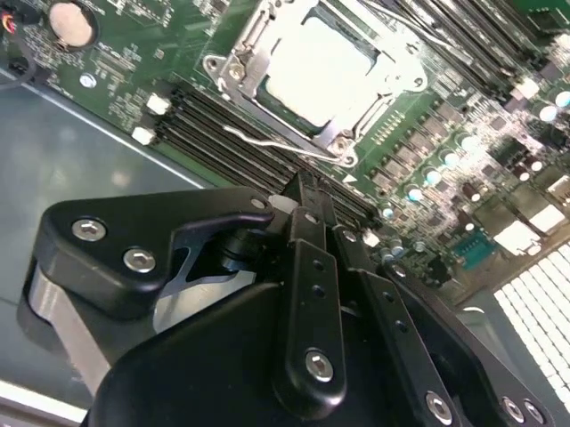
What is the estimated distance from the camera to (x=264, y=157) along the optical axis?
8.23 inches

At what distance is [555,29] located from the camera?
0.161m

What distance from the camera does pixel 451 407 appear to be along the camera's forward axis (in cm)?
6.6

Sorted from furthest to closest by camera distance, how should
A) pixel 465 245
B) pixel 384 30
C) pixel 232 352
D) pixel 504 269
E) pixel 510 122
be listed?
pixel 465 245, pixel 504 269, pixel 510 122, pixel 384 30, pixel 232 352

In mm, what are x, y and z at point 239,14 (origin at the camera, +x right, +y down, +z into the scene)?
(-22, -97, 172)

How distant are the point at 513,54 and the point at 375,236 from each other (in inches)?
4.68

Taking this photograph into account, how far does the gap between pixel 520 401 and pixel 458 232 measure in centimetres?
17.2

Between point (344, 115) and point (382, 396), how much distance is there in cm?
15.0

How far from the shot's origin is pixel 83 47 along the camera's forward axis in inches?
7.07

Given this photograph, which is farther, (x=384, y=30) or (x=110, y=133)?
(x=110, y=133)

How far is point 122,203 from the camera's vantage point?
0.267 ft

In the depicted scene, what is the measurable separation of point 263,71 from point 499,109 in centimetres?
13.1

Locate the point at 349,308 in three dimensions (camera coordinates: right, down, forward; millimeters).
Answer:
(18, 26, 95)

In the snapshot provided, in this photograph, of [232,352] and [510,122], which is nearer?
[232,352]

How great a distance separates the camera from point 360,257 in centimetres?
11.4

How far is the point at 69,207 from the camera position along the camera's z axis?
0.237ft

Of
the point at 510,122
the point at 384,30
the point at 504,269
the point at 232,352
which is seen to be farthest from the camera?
the point at 504,269

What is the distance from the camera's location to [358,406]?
65 mm

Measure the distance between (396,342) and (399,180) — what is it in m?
0.157

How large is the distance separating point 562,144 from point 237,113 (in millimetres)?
175

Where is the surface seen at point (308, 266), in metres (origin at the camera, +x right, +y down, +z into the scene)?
(0.006, 0.014, 0.089)

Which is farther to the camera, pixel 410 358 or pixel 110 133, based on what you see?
pixel 110 133

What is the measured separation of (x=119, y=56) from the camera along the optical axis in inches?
7.23
